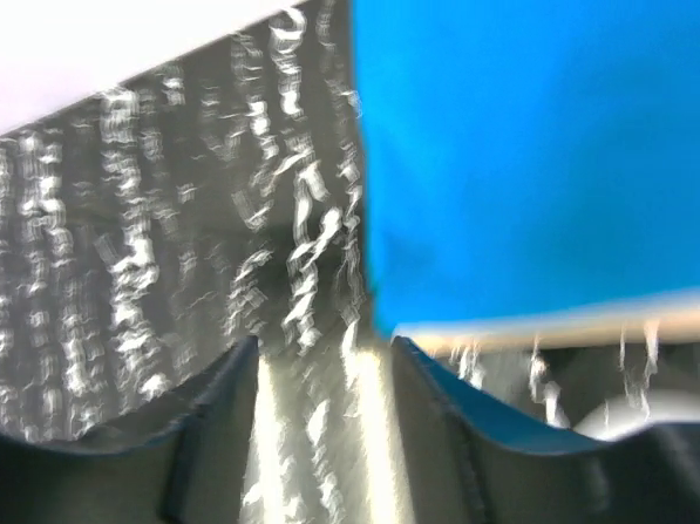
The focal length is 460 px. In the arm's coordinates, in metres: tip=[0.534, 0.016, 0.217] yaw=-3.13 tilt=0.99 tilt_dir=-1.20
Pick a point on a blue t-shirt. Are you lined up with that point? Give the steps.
Blue t-shirt: at (512, 152)
Spot straight below the gripper: (411, 329)
Gap right in the picture ≈ 0.050 m
Gap up in the picture ≈ 0.079 m
Picture right, in the arm's axes = (cos(yaw), sin(yaw)) = (cos(-3.13), sin(-3.13)) = (-1.000, -0.012)
Picture up, in the arm's axes = (-sin(yaw), cos(yaw)) = (0.012, -1.000)
Move = gap right × picture right + gap up × picture up = 0.050 × (-1.000, -0.012) + 0.079 × (0.012, -1.000) = (-0.049, -0.080) m
New position = tip + move = (0.534, 0.016) + (-0.049, -0.080) = (0.485, -0.064) m
Distance to move = √((-0.049)² + (-0.080)²) = 0.094 m
Lined up (within 0.02 m)? 0.094 ≥ 0.02, so no
